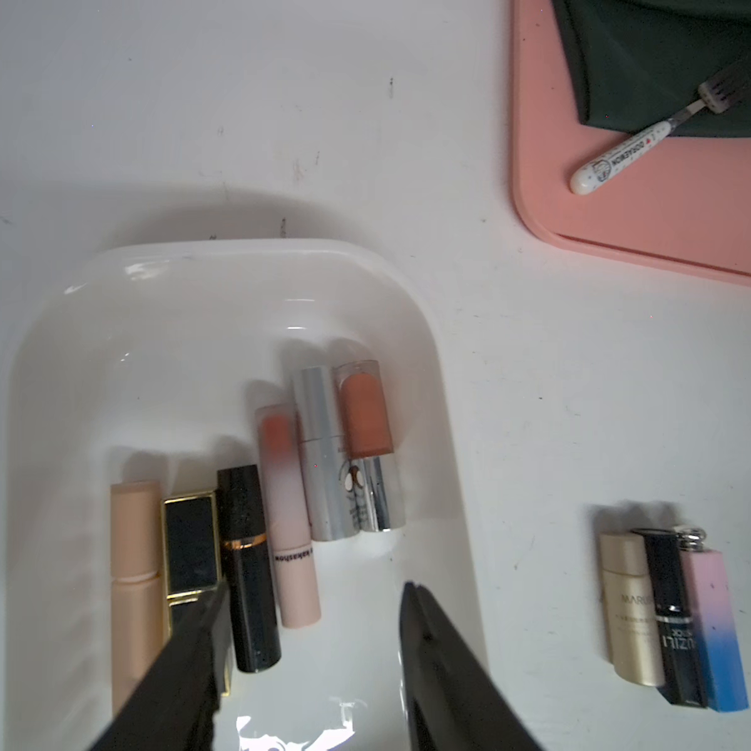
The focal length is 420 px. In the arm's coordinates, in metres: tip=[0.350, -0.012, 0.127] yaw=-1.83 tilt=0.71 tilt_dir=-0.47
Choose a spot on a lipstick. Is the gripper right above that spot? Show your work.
Lipstick: at (241, 502)
Spot straight below the gripper: (279, 538)
Error right in the image ~ -0.017 m
Error up in the image ~ 0.015 m
Image right, in the arm's axes = (cos(yaw), sin(yaw)) = (cos(-1.83), sin(-1.83)) = (-0.256, -0.967)
Image up, in the arm's axes = (-sin(yaw), cos(yaw)) = (0.967, -0.256)
Move = error right * image right + error up * image up = -0.017 * (-0.256, -0.967) + 0.015 * (0.967, -0.256) = (0.019, 0.013) m
New position = tip + move = (0.350, -0.012) + (0.019, 0.013) = (0.369, 0.001) m
Length of the move = sqrt(0.019**2 + 0.013**2) = 0.023 m
Lined up (within 0.02 m)? 0.023 >= 0.02, so no
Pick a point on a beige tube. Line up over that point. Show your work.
Beige tube: at (136, 549)
Spot straight below the gripper: (279, 538)
Error right in the image ~ -0.060 m
Error up in the image ~ -0.001 m
Image right, in the arm's axes = (cos(yaw), sin(yaw)) = (cos(-1.83), sin(-1.83)) = (-0.256, -0.967)
Image up, in the arm's axes = (-sin(yaw), cos(yaw)) = (0.967, -0.256)
Move = error right * image right + error up * image up = -0.060 * (-0.256, -0.967) + (-0.001) * (0.967, -0.256) = (0.014, 0.058) m
New position = tip + move = (0.350, -0.012) + (0.014, 0.058) = (0.364, 0.046) m
Length of the move = sqrt(0.014**2 + 0.058**2) = 0.060 m
Lined up to begin with (within 0.02 m)? 0.060 >= 0.02, so no
